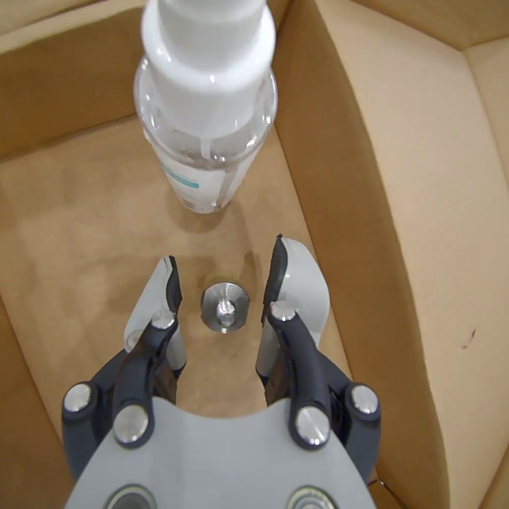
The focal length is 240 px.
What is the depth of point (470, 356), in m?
0.128
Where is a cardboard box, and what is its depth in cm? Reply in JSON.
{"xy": [415, 162], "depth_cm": 11.9}
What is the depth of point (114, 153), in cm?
15.4
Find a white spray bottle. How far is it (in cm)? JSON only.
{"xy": [203, 86], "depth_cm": 4.7}
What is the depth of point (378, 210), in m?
0.111
